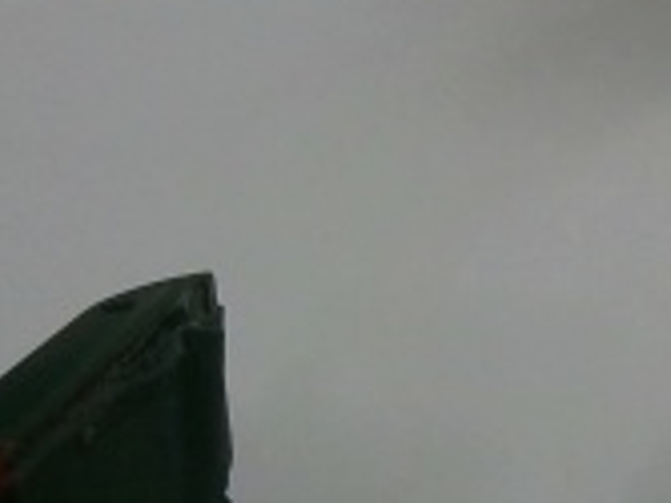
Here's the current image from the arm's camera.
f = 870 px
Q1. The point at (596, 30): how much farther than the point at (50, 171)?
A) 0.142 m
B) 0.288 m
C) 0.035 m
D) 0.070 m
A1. D

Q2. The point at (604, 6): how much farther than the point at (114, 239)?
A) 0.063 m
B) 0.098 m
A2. B

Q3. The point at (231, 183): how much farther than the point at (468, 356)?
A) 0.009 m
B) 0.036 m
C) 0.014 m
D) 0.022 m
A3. B

